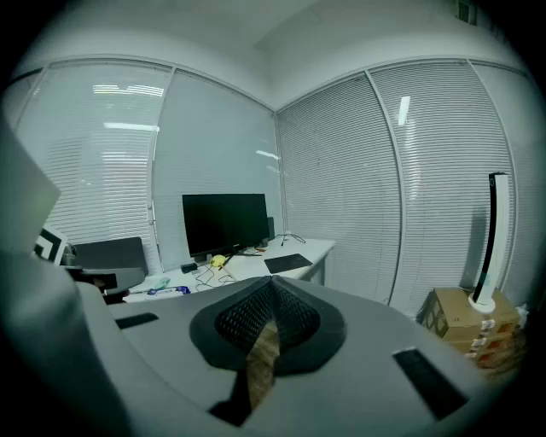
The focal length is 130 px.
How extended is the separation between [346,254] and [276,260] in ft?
2.308

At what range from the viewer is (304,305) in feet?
0.218

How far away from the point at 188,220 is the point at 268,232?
59.4 cm

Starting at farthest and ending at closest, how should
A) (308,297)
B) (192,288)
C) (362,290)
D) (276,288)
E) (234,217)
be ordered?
(362,290) → (234,217) → (192,288) → (276,288) → (308,297)

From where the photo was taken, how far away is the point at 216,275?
0.634 meters

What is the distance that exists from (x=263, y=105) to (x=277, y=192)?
1.094 metres

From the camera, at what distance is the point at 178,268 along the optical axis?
697 mm

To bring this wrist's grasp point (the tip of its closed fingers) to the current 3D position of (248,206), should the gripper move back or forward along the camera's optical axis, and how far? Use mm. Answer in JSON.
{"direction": "forward", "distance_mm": 812}

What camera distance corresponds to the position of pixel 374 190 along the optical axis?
0.873 metres

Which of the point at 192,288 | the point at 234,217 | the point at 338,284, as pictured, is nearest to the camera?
the point at 192,288

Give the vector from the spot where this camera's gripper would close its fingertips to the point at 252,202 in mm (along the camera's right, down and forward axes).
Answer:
(-160, -156, 836)

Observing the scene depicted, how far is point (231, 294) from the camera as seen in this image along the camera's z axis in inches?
2.90

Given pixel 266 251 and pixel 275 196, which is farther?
pixel 275 196

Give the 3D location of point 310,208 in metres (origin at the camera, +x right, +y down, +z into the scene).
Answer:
(0.369, -0.079, 1.274)

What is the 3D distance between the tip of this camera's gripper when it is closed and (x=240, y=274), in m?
0.628

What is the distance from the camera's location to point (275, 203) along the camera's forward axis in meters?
1.402

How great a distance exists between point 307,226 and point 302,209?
0.189 m

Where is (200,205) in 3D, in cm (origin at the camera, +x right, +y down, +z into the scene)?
(-43.4, -6.6, 68.7)

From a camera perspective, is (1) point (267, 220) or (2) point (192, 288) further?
(1) point (267, 220)

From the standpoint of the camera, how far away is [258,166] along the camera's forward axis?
122.8cm

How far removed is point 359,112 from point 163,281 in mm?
1847

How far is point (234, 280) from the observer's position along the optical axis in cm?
58.4

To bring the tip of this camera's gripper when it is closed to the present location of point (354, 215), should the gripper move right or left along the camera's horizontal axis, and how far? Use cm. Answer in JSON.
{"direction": "right", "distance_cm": 69.4}

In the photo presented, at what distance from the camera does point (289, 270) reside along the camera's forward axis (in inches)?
26.01

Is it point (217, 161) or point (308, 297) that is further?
point (217, 161)

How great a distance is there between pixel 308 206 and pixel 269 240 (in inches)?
20.65

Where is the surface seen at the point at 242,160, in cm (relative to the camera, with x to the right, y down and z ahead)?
(-28.9, -50.5, 109.6)
